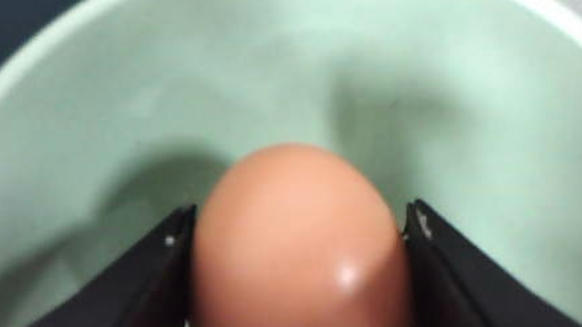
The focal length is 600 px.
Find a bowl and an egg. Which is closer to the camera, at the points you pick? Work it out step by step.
Bowl: at (398, 54), depth ~ 12.9 cm
Egg: at (299, 310), depth ~ 9.9 cm
Depths: 9.9 < 12.9
Closer: egg
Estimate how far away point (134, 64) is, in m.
0.116
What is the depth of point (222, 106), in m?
0.141
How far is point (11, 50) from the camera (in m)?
0.151
